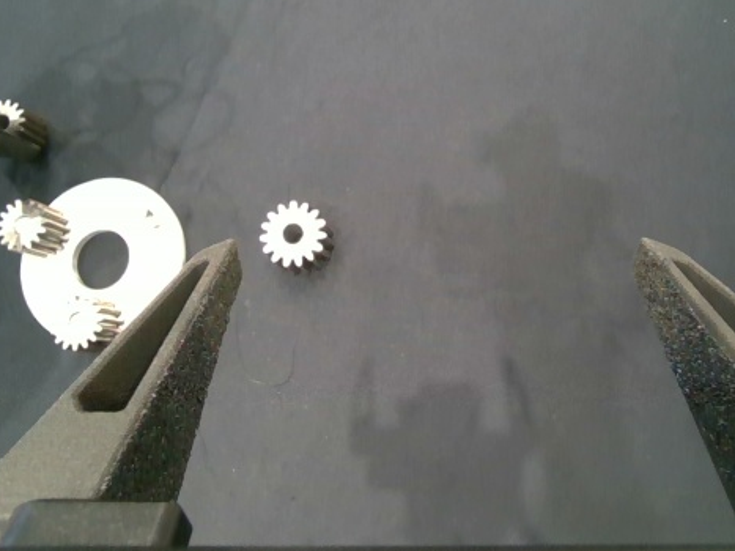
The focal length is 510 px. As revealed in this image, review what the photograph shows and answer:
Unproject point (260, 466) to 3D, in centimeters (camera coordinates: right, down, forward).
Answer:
(-8.0, 14.4, 38.5)

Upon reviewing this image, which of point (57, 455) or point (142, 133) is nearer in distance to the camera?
point (57, 455)

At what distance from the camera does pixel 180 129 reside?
44.4cm

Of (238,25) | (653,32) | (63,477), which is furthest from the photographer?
(238,25)

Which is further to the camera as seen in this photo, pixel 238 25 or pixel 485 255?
pixel 238 25

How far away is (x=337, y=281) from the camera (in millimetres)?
402

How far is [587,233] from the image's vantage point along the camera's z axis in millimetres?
382

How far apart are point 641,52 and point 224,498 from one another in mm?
477

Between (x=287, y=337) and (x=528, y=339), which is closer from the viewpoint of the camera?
(x=528, y=339)

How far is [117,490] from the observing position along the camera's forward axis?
71 millimetres

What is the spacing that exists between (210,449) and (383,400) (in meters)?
0.138

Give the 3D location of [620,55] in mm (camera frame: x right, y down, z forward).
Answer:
(205, -178, 403)

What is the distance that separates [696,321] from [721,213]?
347mm

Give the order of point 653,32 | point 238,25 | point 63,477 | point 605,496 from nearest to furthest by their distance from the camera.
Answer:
1. point 63,477
2. point 605,496
3. point 653,32
4. point 238,25

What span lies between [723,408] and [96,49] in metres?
0.541

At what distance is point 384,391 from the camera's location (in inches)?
15.05

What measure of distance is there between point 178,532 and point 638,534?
14.87 inches

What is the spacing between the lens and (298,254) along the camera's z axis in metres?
0.382

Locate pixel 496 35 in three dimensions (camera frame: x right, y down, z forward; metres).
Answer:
(0.108, -0.200, 0.421)

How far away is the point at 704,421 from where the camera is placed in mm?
94

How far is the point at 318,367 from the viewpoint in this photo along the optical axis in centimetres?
39.2

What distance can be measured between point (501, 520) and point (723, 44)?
407mm

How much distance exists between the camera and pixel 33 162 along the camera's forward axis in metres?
0.458
